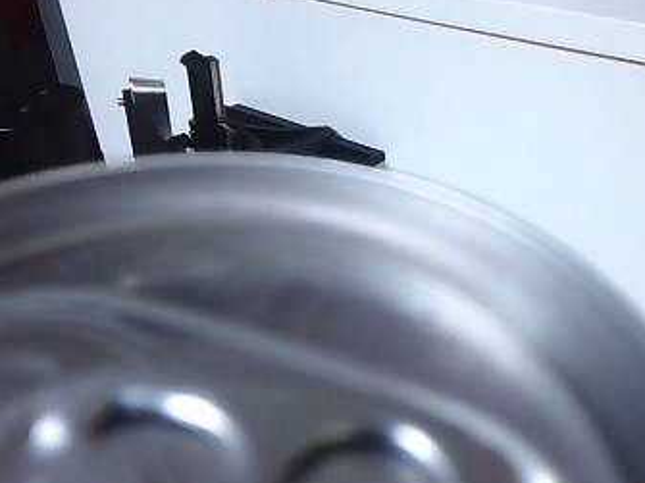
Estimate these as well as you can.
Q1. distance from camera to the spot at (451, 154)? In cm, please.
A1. The depth is 53.7 centimetres.

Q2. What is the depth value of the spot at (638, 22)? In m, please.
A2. I'd estimate 0.416 metres.

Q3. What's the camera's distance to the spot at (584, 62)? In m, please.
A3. 0.443 metres, roughly.

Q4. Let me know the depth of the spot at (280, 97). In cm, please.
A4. I'd say 63.7 centimetres.

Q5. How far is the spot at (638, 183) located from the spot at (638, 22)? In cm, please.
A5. ~8.2 centimetres

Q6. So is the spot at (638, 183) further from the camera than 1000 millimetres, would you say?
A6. Nope

